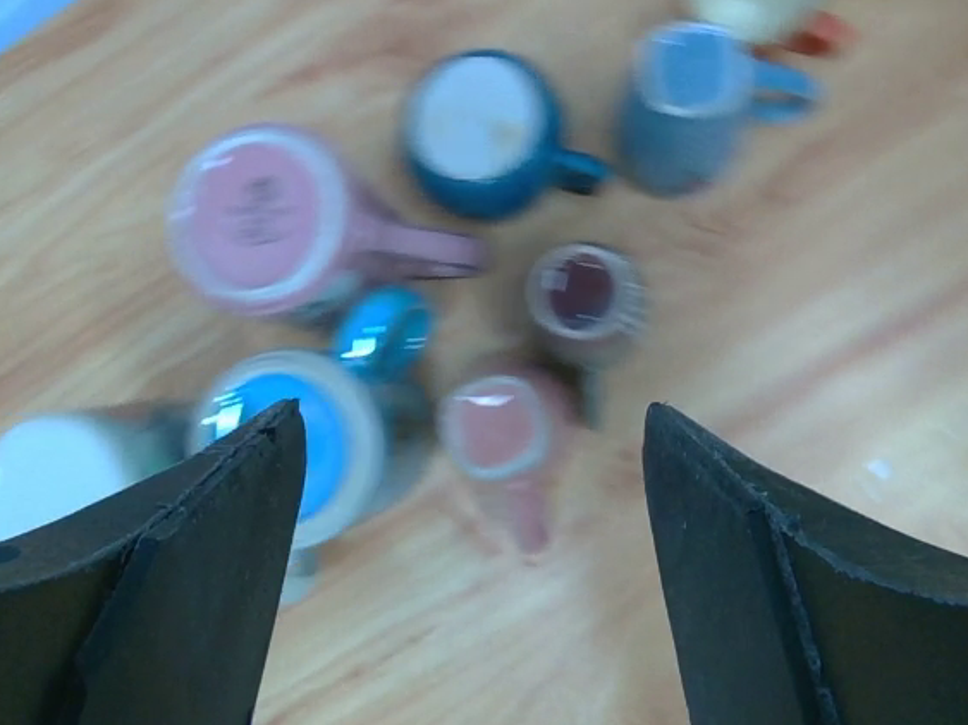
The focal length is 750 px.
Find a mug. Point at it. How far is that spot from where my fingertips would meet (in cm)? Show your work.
Where the fingertips would meet: at (472, 413), depth ≈ 14.9 cm
Mug: at (484, 122), depth ≈ 36.1 cm
Ahead = object depth - fingertip depth = 36.1 - 14.9 = 21.2 cm
Right of the fingertips ≈ 0.4 cm
Down from the fingertips ≈ -11.6 cm
Total distance = √(ahead² + right² + down²) = √(21.2² + 0.4² + (-11.6)²) = 24.2 cm
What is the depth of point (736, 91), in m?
0.319
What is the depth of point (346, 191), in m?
0.318
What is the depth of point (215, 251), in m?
0.320
